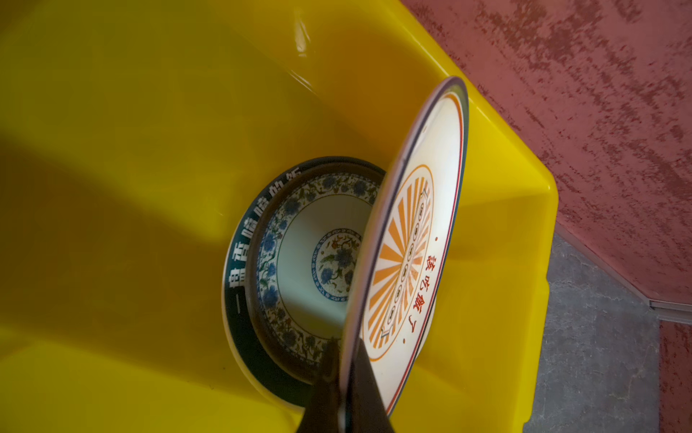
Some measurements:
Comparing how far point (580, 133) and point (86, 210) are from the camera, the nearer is point (86, 210).
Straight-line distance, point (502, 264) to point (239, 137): 225 mm.
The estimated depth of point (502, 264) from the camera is 196 mm.
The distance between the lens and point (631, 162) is 261 mm.
